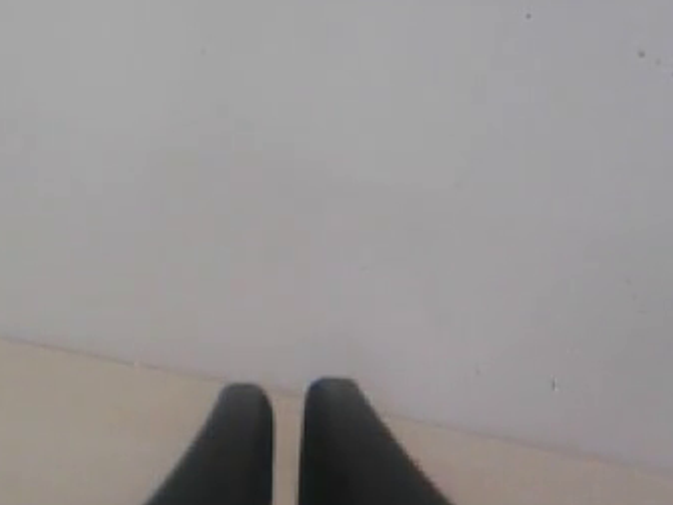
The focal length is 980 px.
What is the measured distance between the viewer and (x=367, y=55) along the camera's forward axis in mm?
632

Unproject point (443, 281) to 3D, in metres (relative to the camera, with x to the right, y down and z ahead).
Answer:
(0.073, 0.020, 0.681)

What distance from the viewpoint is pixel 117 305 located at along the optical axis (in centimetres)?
70.3

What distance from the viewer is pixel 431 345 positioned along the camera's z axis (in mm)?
701

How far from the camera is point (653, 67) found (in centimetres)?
61.8

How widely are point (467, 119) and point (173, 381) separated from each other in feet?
0.919

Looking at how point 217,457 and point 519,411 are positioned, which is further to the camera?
point 519,411

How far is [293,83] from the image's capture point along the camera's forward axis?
640 millimetres

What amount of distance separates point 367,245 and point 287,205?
0.202ft

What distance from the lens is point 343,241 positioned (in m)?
0.678

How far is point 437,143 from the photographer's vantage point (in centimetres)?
64.7

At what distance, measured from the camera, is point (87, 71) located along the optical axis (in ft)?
2.122

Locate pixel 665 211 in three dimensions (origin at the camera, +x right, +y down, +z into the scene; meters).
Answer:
(0.212, -0.027, 0.649)

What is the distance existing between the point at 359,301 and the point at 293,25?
19.6cm

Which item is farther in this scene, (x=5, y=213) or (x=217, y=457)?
(x=5, y=213)

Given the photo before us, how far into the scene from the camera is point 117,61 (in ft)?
2.111

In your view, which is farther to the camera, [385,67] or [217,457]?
[385,67]

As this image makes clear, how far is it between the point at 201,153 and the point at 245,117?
0.130ft

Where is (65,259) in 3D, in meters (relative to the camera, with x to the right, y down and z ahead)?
(-0.193, 0.005, 0.694)

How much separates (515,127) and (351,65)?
11.3 cm

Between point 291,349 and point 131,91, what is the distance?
0.214m
